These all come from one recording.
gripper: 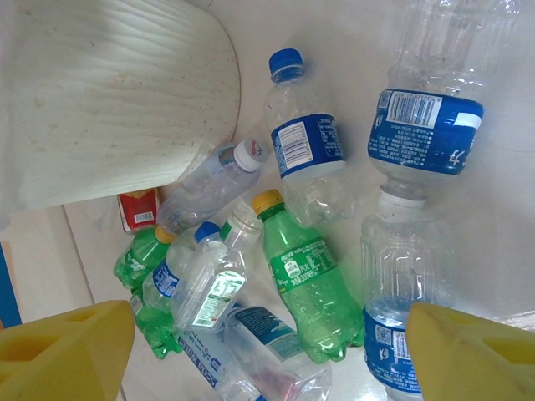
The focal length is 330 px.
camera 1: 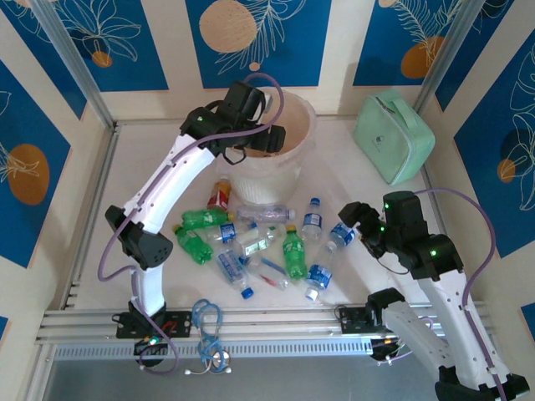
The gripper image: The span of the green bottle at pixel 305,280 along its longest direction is 160 mm.
